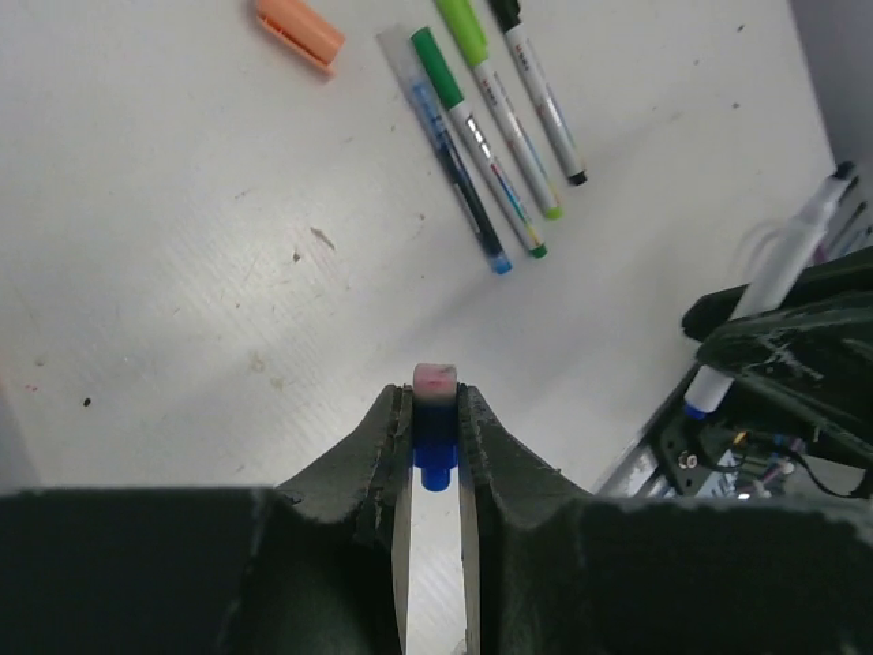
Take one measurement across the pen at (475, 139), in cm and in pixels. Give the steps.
True size ≈ 13.9 cm
Opposite edges: (417, 31), (539, 257)
Size in pixels = sqrt((539 - 417)^2 + (257 - 31)^2) = 257 px
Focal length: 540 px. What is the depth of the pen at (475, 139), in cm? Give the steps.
Distance from the camera = focal length * true size / size in pixels = 540 * 13.9 / 257 = 29.2 cm
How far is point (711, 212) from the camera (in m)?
0.418
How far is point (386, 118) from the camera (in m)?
0.274
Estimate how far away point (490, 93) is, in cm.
30.0
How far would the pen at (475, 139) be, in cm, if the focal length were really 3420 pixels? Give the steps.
Distance from the camera = focal length * true size / size in pixels = 3420 * 13.9 / 257 = 185.0 cm
